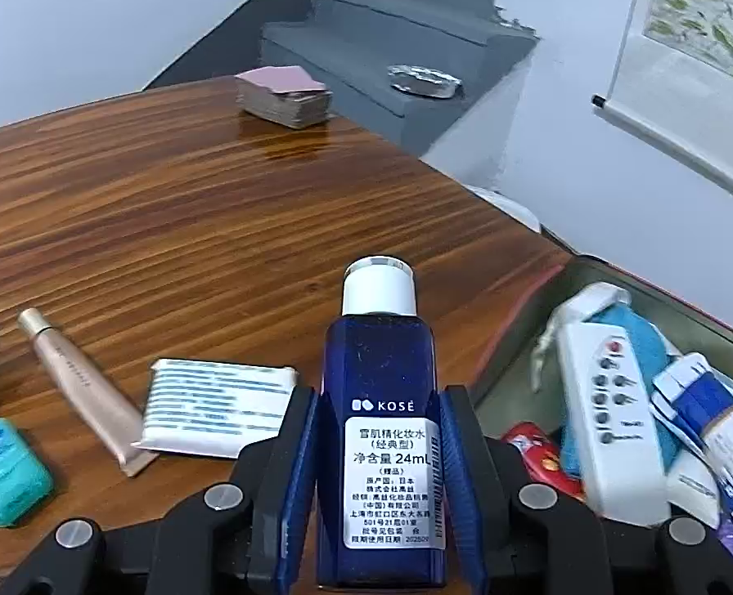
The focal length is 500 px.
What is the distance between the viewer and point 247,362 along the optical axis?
10.87 inches

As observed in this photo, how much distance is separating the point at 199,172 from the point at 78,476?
30.6cm

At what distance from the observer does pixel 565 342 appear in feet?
0.731

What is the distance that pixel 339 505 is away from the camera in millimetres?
97

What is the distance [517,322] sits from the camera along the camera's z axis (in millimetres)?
249

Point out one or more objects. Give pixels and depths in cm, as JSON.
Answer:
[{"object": "teal floss box", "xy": [3, 471], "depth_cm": 17.8}, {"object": "beige tube", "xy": [89, 390], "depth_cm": 23.0}, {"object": "white packet", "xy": [216, 406], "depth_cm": 22.8}, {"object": "wooden table", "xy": [138, 234], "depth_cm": 35.3}]

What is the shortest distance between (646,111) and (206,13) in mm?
1473

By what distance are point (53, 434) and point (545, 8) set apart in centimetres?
146.0

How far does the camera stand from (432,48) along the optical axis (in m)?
1.326

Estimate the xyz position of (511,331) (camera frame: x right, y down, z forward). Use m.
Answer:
(0.074, 0.018, 0.249)

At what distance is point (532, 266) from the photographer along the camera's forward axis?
1.261 ft

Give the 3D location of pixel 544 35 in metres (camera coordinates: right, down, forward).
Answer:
(0.500, -0.732, 1.209)

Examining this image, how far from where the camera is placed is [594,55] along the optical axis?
3.597ft

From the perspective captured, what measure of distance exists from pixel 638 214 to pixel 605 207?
0.338 feet

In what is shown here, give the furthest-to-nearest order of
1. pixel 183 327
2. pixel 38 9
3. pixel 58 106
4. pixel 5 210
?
pixel 58 106 > pixel 38 9 > pixel 5 210 > pixel 183 327

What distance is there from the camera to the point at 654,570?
0.206 ft

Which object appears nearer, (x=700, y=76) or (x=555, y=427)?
(x=555, y=427)

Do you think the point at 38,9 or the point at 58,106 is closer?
the point at 38,9
